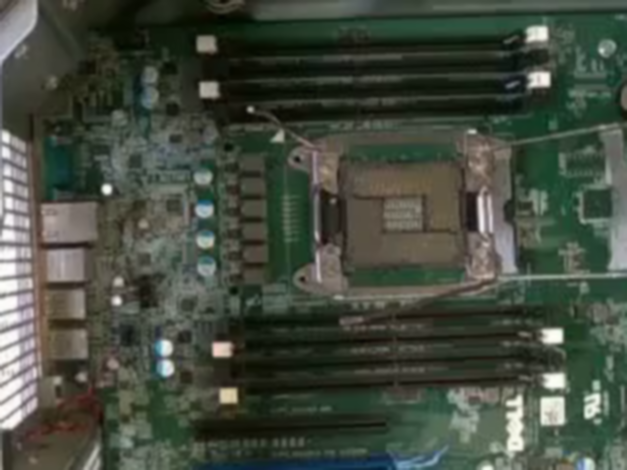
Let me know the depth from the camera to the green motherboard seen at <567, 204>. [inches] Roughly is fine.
Approximately 15 inches
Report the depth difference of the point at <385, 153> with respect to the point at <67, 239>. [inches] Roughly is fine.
Approximately 2 inches
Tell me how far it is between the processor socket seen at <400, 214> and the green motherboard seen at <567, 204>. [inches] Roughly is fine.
Approximately 3 inches
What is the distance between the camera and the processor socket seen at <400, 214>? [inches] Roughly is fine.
Approximately 14 inches
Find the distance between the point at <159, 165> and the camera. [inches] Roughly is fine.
Approximately 14 inches
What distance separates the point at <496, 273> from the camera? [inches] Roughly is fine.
Approximately 14 inches
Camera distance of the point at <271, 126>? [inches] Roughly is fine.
Approximately 14 inches
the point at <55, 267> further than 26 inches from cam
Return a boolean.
False
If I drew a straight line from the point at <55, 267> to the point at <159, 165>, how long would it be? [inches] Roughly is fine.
Approximately 3 inches
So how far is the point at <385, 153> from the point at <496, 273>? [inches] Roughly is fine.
Approximately 3 inches
